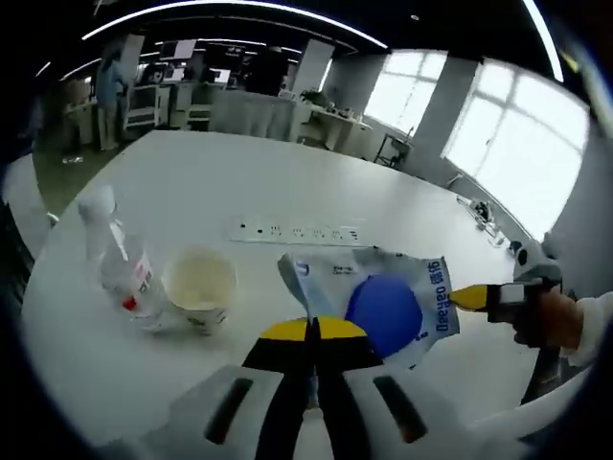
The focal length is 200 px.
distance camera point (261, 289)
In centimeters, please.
26.7 centimeters
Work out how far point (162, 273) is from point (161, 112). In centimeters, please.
379.7 centimeters
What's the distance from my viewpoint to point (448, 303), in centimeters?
17.6 centimeters
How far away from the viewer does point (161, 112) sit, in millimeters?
2307 millimeters
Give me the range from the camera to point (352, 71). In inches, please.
162.0 inches
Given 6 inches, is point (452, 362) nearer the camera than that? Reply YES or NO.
NO
